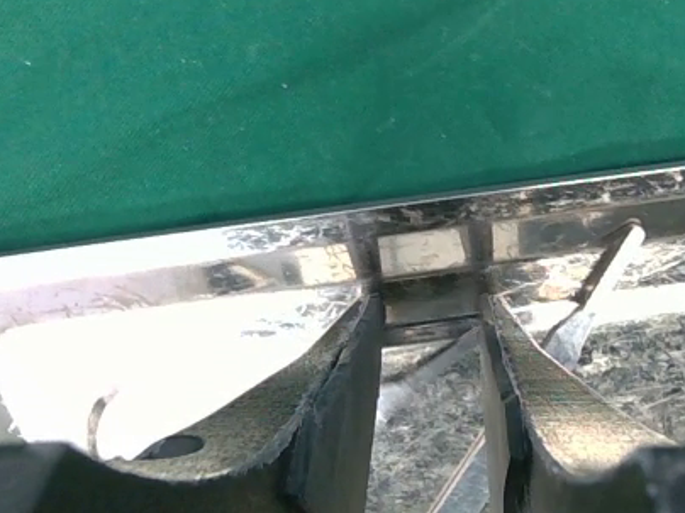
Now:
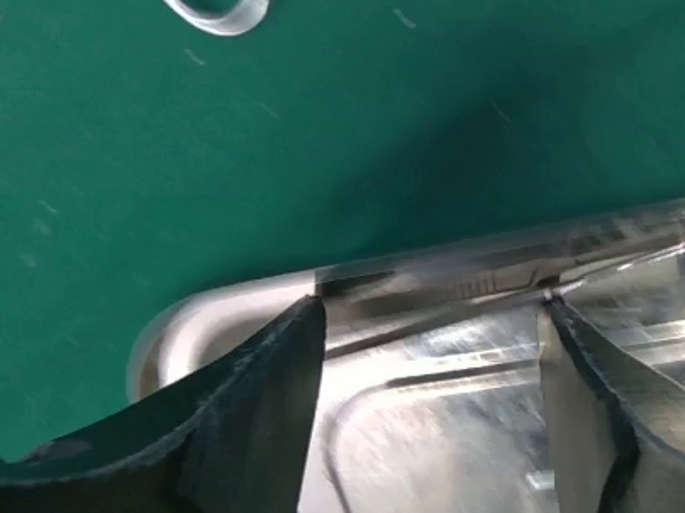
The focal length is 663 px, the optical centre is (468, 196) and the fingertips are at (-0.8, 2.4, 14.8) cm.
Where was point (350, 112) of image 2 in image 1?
[119, 67]
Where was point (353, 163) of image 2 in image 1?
[124, 124]
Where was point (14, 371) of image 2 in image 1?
out of view
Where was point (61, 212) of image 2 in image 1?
out of view
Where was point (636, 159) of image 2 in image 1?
[424, 144]
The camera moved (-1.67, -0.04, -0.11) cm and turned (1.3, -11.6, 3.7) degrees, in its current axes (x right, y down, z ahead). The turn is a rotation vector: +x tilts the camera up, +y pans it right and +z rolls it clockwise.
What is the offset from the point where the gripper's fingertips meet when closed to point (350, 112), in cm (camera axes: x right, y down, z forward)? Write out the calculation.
Same point in image 1: (119, 67)
Lens distortion: small
With the camera's turn undone = (119, 67) rotated by (-1.3, 11.6, -3.7) degrees = (270, 109)
Parallax in x = 270 - 350 = -80 px
Pixels from centre = 270 - 468 = -198 px
Depth = (focal length · move right - pixels from centre · move ahead) / parallax = (663 · (-1.67) - (-198) · (-0.11)) / (-80) = (-1107.21 - 21.78) / (-80) = -1128.99 / (-80) = 14.1 cm
Right of the camera = (x - centre x) · depth / focal length = (350 - 468) · 14.1 / 663 = -2.5 cm
Down from the camera = (y - centre y) · depth / focal length = (112 - 196) · 14.1 / 663 = -1.8 cm
From the fingertips = (right, down, depth) - fingertips = (-2.5, -1.8, 14.1) - (-0.8, 2.4, 14.8) = (-1.7, -4.2, -0.7) cm
Is that point where the fingertips would close? no
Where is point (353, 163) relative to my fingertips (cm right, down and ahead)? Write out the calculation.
Same point in image 1: (124, 124)
Lens distortion: small
With the camera's turn undone = (124, 124) rotated by (-1.3, 11.6, -3.7) degrees = (277, 161)
Parallax in x = 277 - 353 = -76 px
Pixels from centre = 277 - 468 = -191 px
Depth = (focal length · move right - pixels from centre · move ahead) / parallax = (663 · (-1.67) - (-191) · (-0.11)) / (-76) = (-1107.21 - 21.01) / (-76) = -1128.22 / (-76) = 14.8 cm
Right of the camera = (x - centre x) · depth / focal length = (353 - 468) · 14.8 / 663 = -2.6 cm
Down from the camera = (y - centre y) · depth / focal length = (163 - 196) · 14.8 / 663 = -0.7 cm
From the fingertips = (right, down, depth) - fingertips = (-2.6, -0.7, 14.8) - (-0.8, 2.4, 14.8) = (-1.8, -3.1, 0.0) cm
Is that point where the fingertips would close? no
